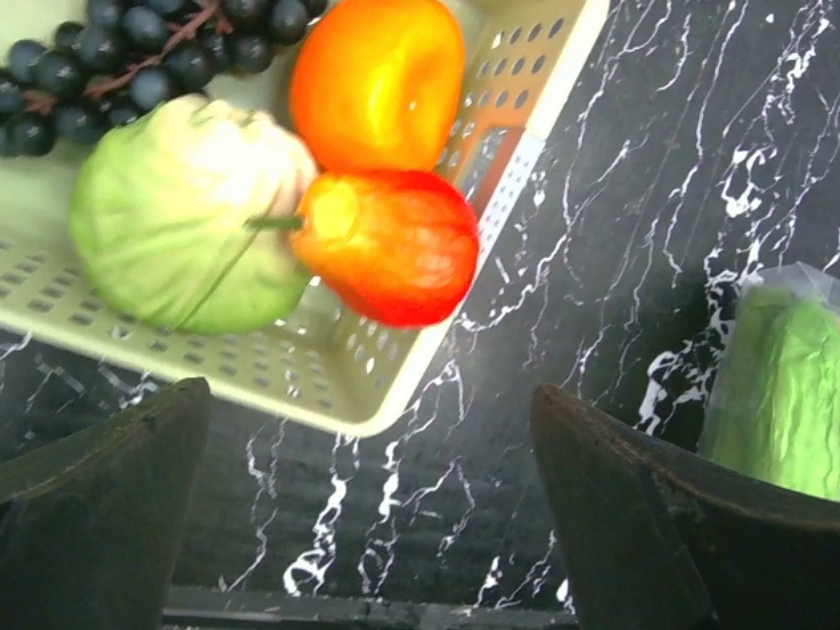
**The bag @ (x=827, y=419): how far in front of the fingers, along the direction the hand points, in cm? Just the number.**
7

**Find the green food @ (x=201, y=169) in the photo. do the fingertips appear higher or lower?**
Lower

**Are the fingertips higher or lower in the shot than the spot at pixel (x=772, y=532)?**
Higher

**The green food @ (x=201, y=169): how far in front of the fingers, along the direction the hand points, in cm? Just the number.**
8

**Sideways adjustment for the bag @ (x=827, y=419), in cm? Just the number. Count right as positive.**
+24

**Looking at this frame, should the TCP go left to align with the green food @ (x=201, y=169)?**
Yep

